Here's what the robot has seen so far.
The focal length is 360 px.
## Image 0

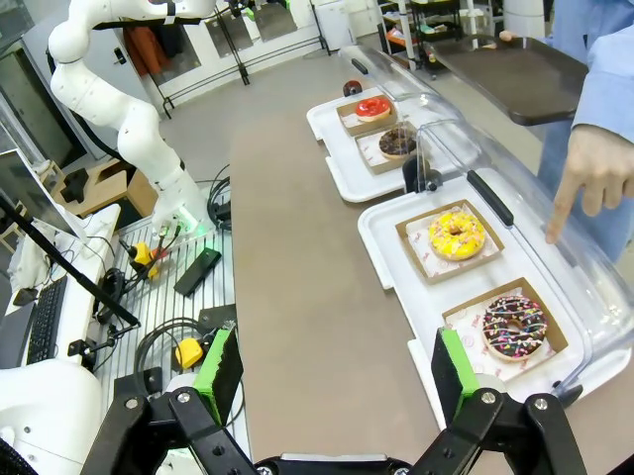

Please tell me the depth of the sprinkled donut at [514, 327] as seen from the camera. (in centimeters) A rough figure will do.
42cm
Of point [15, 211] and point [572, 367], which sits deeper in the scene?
Point [15, 211]
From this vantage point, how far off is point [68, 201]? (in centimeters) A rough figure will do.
264cm
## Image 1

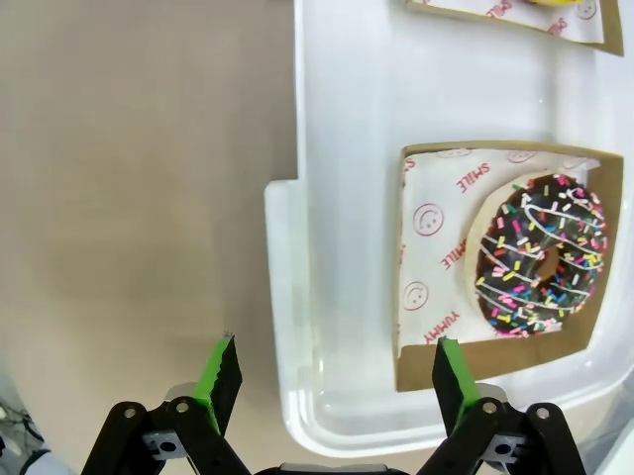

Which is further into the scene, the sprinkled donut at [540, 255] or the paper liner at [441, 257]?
The paper liner
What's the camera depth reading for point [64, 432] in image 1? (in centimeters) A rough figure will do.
25cm
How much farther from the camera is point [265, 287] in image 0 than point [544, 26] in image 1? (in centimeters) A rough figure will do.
50cm
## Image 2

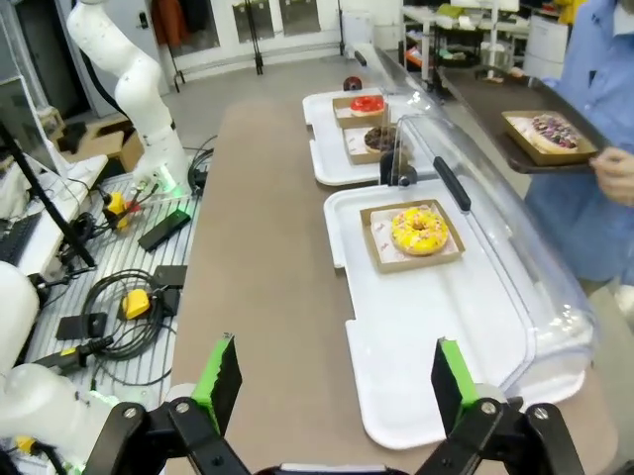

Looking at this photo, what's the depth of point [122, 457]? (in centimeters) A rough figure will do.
7cm
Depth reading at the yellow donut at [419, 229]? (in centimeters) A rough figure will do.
59cm
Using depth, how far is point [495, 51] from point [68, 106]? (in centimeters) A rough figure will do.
552cm
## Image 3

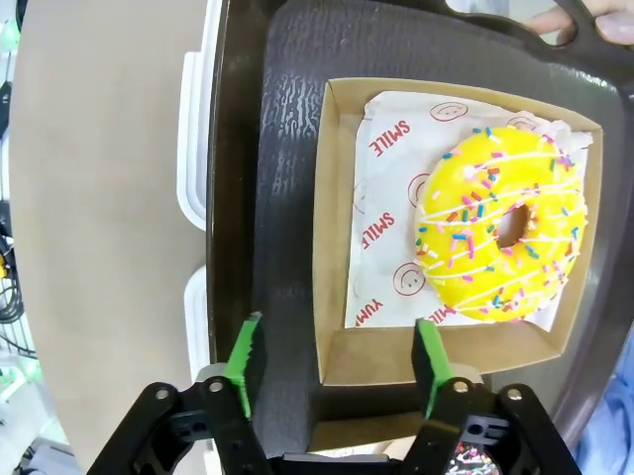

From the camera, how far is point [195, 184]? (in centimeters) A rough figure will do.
34cm
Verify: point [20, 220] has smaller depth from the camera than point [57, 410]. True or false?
True
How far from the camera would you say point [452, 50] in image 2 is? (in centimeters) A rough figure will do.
288cm
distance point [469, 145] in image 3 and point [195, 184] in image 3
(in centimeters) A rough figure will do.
27cm
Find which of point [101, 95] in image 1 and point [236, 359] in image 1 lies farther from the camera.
Point [101, 95] in image 1
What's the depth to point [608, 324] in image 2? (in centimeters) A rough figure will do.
121cm
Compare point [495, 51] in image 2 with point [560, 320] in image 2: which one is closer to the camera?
Point [560, 320] in image 2
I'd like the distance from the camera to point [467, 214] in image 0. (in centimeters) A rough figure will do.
58cm
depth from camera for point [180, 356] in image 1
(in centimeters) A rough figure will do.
22cm
